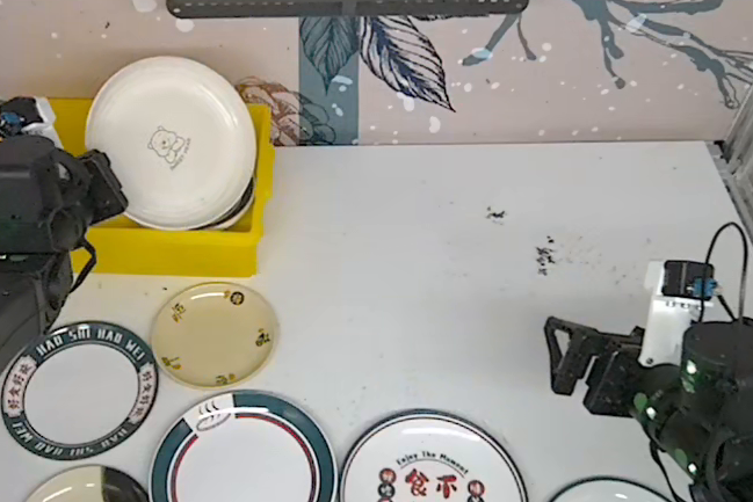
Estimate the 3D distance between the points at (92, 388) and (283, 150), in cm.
47.6
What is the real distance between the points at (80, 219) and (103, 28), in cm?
41.2
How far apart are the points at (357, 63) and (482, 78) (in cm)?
18.4
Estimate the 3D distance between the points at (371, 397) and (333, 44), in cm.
49.0
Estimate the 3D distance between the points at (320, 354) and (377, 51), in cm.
43.9
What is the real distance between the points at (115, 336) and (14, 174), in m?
0.356
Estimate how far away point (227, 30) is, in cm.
114.6
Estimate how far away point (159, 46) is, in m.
1.135
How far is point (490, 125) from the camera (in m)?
1.254
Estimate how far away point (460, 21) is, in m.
1.133
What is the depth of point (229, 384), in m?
0.991
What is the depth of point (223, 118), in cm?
101.6
